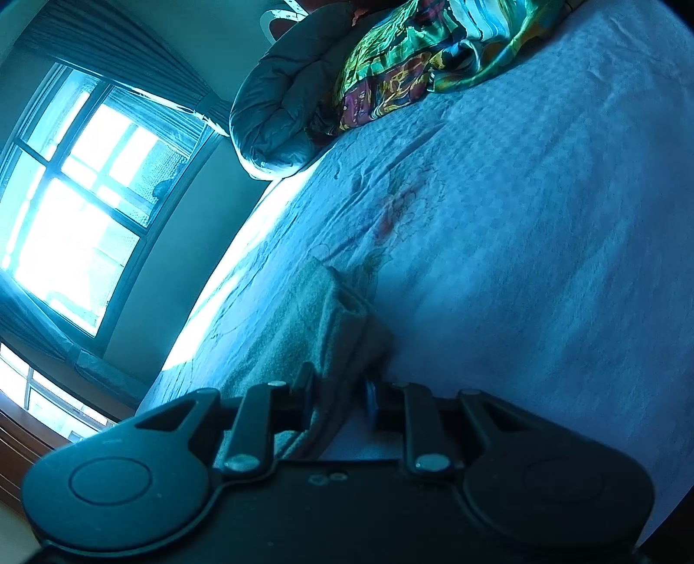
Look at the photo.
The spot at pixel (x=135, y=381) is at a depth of 5.4 feet.
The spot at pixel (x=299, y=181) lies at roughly 2.1 feet from the camera.
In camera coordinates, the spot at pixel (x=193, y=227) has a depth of 5.4 feet.
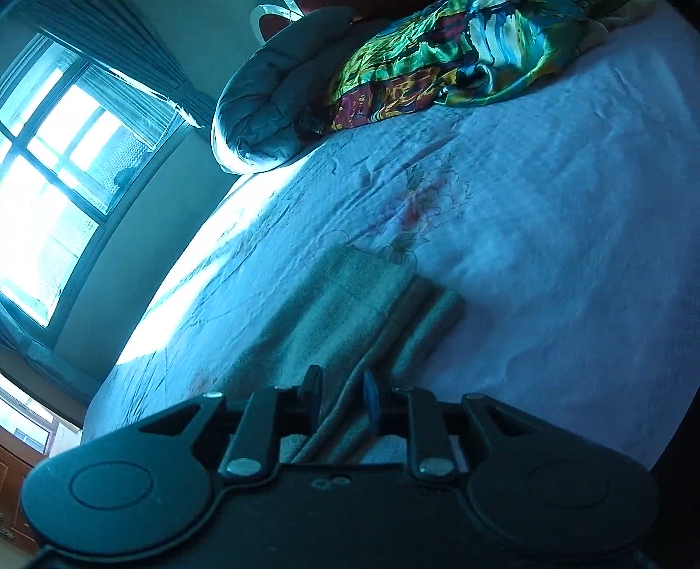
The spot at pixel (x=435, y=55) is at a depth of 1.1 feet.
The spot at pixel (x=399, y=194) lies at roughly 0.9 feet from the camera.
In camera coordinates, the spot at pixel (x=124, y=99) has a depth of 4.9 feet.
